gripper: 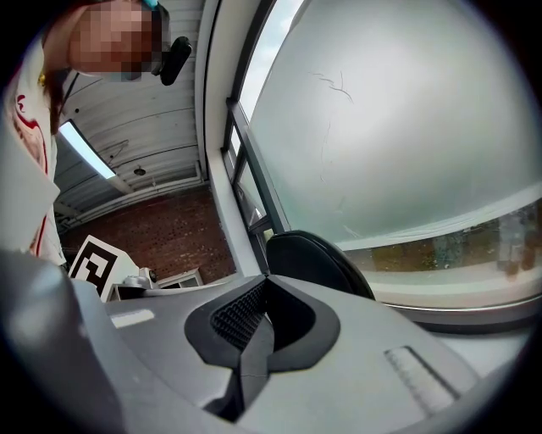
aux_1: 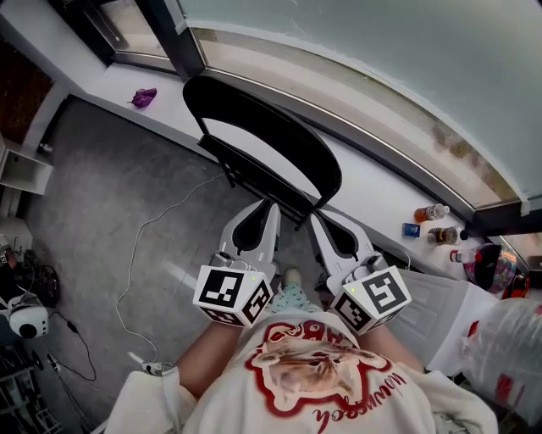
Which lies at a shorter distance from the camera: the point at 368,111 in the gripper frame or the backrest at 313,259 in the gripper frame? The backrest at 313,259 in the gripper frame.
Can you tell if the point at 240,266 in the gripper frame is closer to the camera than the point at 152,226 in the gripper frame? Yes.
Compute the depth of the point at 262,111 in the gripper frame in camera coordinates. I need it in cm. About 82.5 centimetres.
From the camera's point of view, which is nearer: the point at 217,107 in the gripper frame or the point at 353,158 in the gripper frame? The point at 353,158 in the gripper frame.
